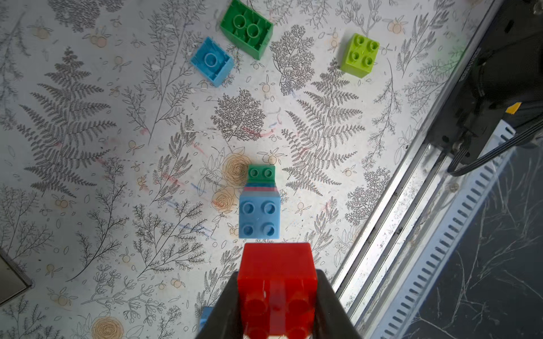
**What depth does the camera see the point at x=100, y=280 at? Tell me briefly.**
Looks like 24.1 cm.

**From where this photo was taken, how far away is the point at x=243, y=39? Tell me briefly.**
21.2 cm from the camera.

**From the camera, how far is the point at x=293, y=134? Tell me briefly.**
It's roughly 23.8 cm from the lens.

**Is it the point at x=394, y=186 or the point at x=142, y=79 that's closer to the camera? Tell me briefly.**
The point at x=142, y=79 is closer.

**The point at x=227, y=91 is how far from the camera? Tell me briefly.**
Close to 22.7 cm.

**what is distance of the point at x=86, y=47 to the camera
Tell me briefly.**
The camera is 21.2 cm from the point at x=86, y=47.

